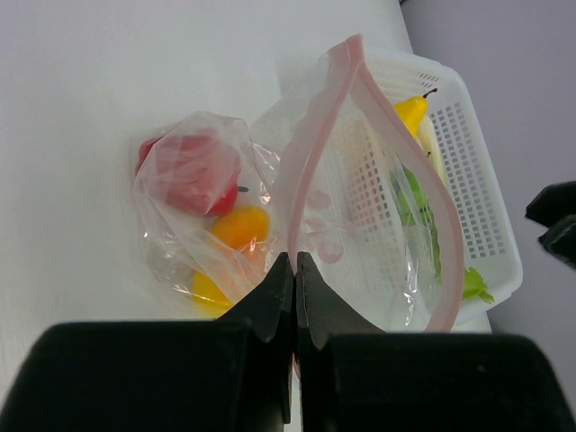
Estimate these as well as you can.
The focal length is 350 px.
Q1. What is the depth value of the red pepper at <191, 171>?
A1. 335 mm

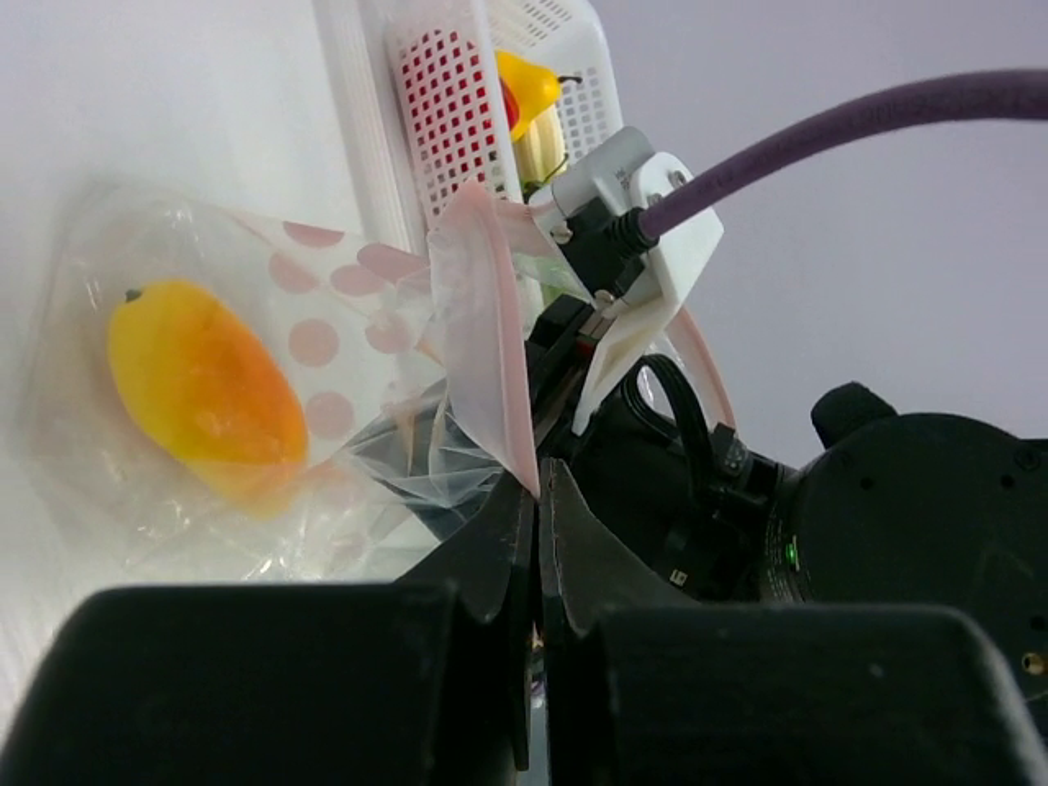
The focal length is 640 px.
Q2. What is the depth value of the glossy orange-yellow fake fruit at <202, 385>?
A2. 293 mm

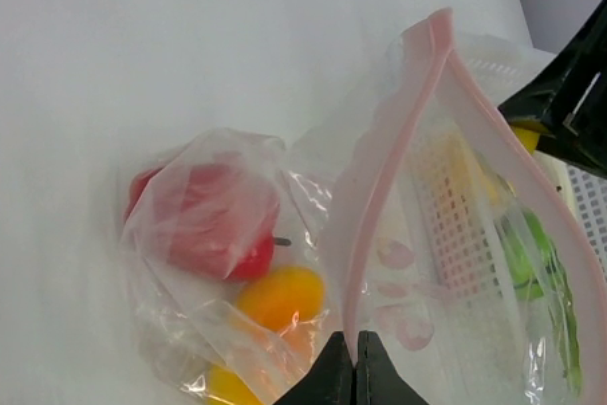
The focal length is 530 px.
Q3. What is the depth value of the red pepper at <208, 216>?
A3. 340 mm

